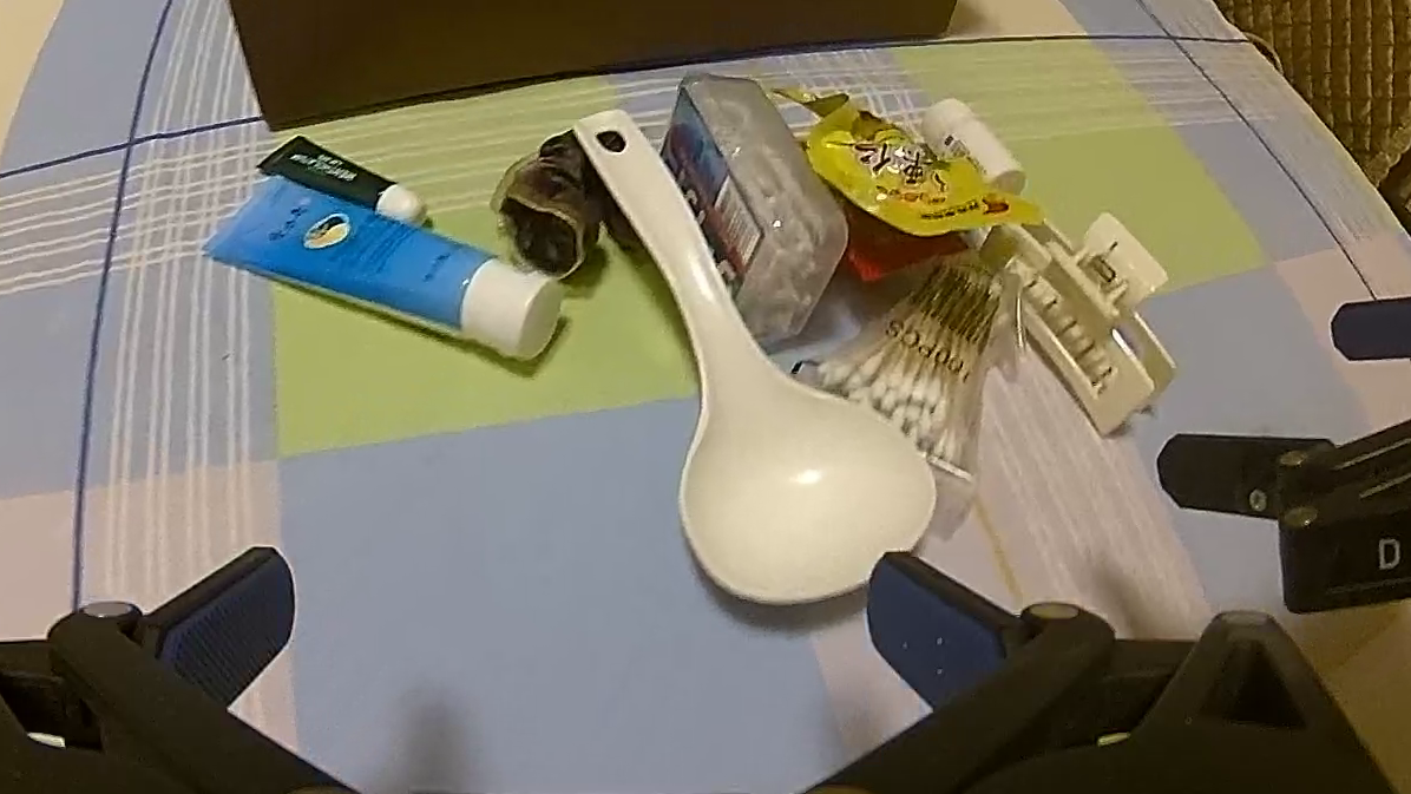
**Question:** If you covered the left half of this photo with your hand, would most of the blue tube still be visible?
Options: no | yes
**Answer:** no

**Question:** Viewed in portrait after a clockwise quarter-turn, does the blue tube lie toward the bottom or top?
Options: bottom | top
**Answer:** top

